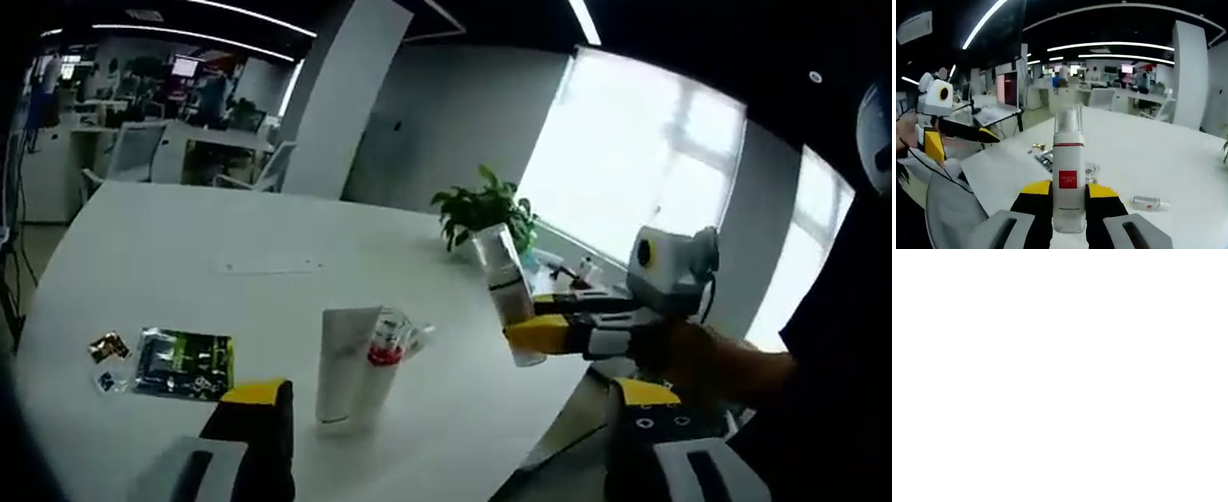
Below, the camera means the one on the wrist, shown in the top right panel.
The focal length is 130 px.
Of the white pump bottle seen at (x=1068, y=166) and pixel (x=992, y=27), the one sitting further away is pixel (x=992, y=27).
Of pixel (x=998, y=140) and pixel (x=1161, y=100), the one sitting further away is pixel (x=1161, y=100).
Of pixel (x=1159, y=136) and pixel (x=1102, y=41), the one sitting further away is pixel (x=1102, y=41).
Of pixel (x=1060, y=205) and pixel (x=971, y=97), the one sitting further away is pixel (x=971, y=97).
A string stretched from pixel (x=1161, y=100) to the white pump bottle seen at (x=1068, y=166) would measure 278.0 cm.
Measured point to point, pixel (x=1102, y=41) and pixel (x=971, y=97) are 495.4 cm apart.
The 3D distance between pixel (x=1159, y=136) and pixel (x=1060, y=205) comes to 82.0 cm.
